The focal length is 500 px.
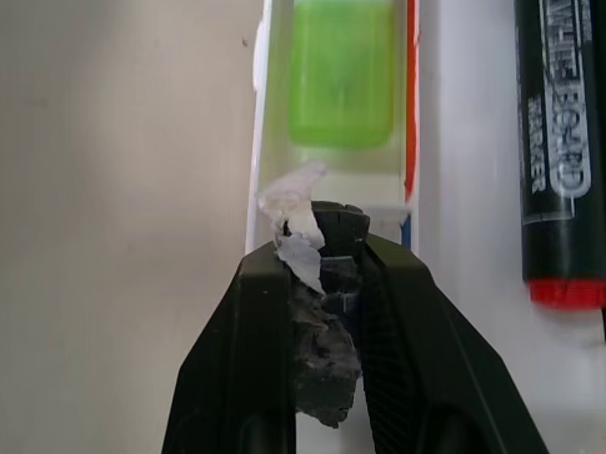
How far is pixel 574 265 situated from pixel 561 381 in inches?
1.28

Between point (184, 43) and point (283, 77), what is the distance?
0.039 meters

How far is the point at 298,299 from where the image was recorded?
8.5 centimetres

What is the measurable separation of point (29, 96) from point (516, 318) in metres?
0.155

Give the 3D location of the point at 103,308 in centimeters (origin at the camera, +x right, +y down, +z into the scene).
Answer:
(-5.7, 2.3, 13.8)

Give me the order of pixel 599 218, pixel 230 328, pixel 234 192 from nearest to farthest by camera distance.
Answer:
pixel 230 328 → pixel 599 218 → pixel 234 192

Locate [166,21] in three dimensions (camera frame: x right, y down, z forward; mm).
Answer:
(-43, -65, 150)

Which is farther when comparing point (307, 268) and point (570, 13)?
point (570, 13)

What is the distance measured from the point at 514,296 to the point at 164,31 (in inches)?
5.00

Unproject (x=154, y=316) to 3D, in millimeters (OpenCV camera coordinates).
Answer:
(-42, 25, 137)

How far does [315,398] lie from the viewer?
0.294 ft

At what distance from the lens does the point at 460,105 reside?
134 mm

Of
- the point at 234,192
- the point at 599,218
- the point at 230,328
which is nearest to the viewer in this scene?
the point at 230,328

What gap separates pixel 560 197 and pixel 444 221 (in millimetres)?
28

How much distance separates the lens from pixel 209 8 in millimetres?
150

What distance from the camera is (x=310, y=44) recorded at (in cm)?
12.4

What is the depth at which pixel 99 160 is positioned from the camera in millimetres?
144

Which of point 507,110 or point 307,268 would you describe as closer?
point 307,268

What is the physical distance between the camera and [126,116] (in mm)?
146

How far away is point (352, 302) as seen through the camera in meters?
0.087

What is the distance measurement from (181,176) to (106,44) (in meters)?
0.051

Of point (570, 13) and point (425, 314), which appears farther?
point (570, 13)

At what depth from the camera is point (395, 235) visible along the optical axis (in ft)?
0.417
